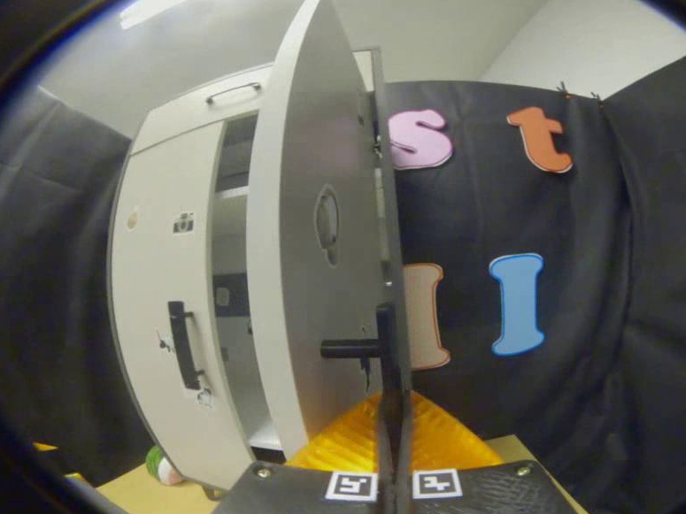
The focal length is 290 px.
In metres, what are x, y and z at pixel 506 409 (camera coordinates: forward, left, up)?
(0.611, -0.459, -0.505)

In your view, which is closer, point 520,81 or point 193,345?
point 193,345

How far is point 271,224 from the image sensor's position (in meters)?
0.119

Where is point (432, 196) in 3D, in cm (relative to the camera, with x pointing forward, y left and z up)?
(67.6, -22.0, 17.6)

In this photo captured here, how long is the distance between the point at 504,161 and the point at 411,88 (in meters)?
0.419

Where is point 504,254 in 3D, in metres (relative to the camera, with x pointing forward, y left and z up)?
(0.619, -0.397, 0.013)

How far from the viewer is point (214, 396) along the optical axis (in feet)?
1.136

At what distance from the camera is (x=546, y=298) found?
1.912 feet

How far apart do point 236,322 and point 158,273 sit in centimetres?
34.4

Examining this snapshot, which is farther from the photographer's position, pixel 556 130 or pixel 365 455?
pixel 556 130

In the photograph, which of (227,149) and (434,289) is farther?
(434,289)

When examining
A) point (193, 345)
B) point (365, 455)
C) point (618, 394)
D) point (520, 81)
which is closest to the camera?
point (365, 455)

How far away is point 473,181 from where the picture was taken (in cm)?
65.2

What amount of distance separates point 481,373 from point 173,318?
0.720m

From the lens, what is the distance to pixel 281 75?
0.129 meters

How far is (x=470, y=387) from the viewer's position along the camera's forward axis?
638 mm

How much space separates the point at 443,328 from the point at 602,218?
1.892 ft

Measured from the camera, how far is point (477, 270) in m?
0.636

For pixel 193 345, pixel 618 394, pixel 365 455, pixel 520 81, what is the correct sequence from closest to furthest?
pixel 365 455 < pixel 193 345 < pixel 618 394 < pixel 520 81

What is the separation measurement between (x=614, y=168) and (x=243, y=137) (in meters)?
0.978

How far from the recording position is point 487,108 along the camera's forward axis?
66.8 cm

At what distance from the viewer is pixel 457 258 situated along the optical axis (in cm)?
65.1

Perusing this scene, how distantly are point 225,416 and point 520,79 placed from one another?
200.2 cm
